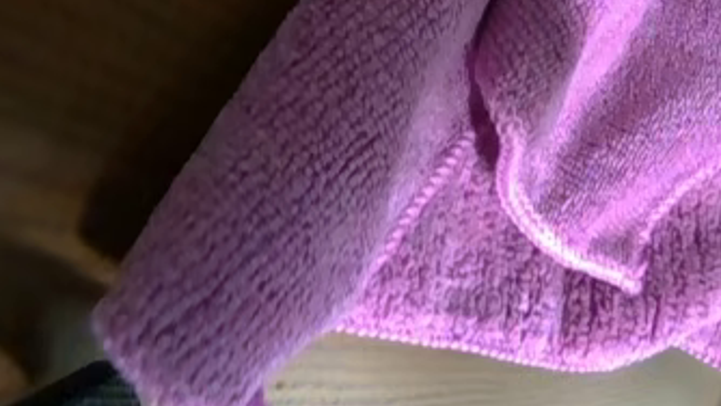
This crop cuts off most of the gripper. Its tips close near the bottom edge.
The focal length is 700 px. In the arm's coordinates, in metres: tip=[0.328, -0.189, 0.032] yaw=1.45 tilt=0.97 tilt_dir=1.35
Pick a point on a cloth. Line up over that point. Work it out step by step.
Cloth: pixel (624, 106)
Going straight down, the gripper lands at: (339, 338)
Offset right in the image ≈ 0.092 m
Offset up in the image ≈ 0.002 m
Image right, in the arm's axes = (cos(yaw), sin(yaw)) = (cos(1.45), sin(1.45)) = (0.121, 0.993)
Image up, in the arm's axes = (-sin(yaw), cos(yaw)) = (-0.993, 0.121)
Move = offset right × image right + offset up × image up = 0.092 × (0.121, 0.993) + 0.002 × (-0.993, 0.121) = (0.009, 0.092) m
Target = tip + move = (0.328, -0.189) + (0.009, 0.092) = (0.337, -0.097) m
Length of the move = √(0.009² + 0.092²) = 0.092 m
Lined up before the move (within 0.02 m)? 0.092 ≥ 0.02, so no
